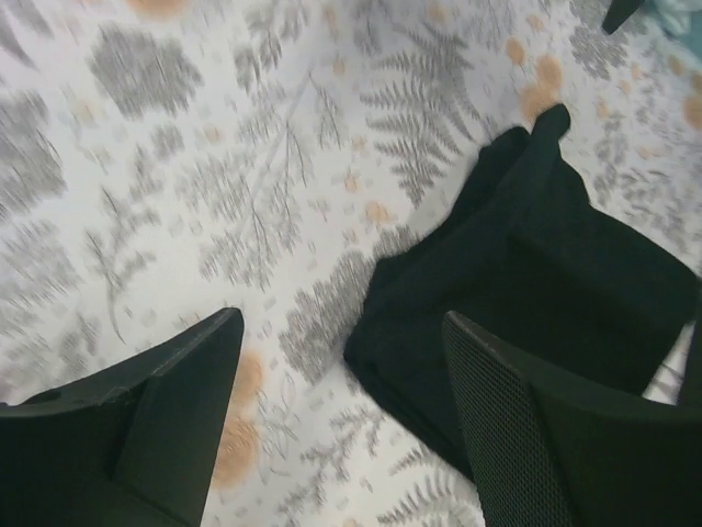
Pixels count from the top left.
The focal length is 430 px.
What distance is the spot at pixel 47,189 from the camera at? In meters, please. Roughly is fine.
0.23
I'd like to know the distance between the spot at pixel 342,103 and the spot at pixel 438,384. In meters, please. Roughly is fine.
0.21
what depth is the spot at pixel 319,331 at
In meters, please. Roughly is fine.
0.27
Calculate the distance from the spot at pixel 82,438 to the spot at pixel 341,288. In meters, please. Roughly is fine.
0.23
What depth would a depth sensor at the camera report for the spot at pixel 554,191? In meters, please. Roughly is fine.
0.33
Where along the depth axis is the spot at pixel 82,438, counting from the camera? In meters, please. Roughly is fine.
0.06
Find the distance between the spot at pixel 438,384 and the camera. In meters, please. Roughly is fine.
0.28
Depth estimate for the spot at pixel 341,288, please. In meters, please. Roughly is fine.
0.28
